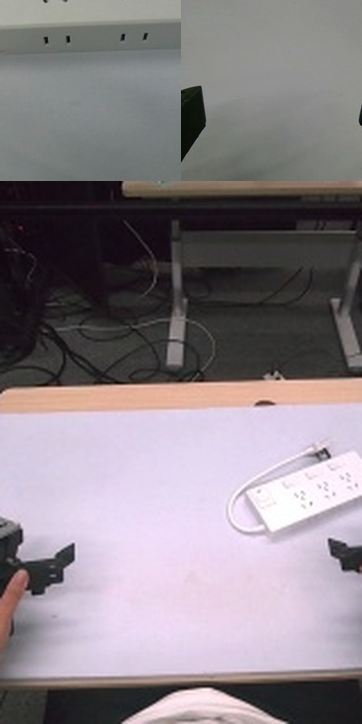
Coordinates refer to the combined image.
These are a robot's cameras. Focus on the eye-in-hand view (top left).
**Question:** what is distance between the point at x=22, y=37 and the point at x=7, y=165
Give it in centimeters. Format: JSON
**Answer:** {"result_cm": 7.1}

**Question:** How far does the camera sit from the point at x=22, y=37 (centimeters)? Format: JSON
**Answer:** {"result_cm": 16.7}

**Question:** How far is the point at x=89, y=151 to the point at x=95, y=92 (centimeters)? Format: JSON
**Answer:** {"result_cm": 3.4}

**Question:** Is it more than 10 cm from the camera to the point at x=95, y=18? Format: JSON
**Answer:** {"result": true}

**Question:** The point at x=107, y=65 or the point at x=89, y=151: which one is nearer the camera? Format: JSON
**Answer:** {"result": "point at x=89, y=151"}

